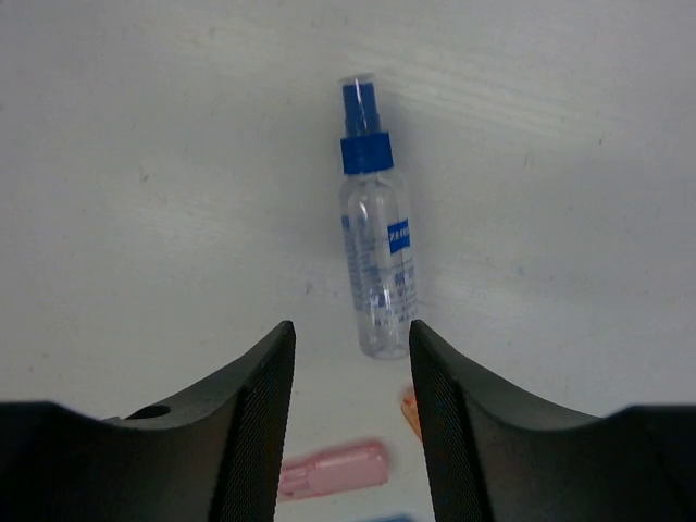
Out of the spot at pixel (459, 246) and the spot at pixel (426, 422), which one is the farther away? spot at pixel (459, 246)
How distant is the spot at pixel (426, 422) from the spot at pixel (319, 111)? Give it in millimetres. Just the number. 150
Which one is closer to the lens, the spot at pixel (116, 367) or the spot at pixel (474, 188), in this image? spot at pixel (474, 188)
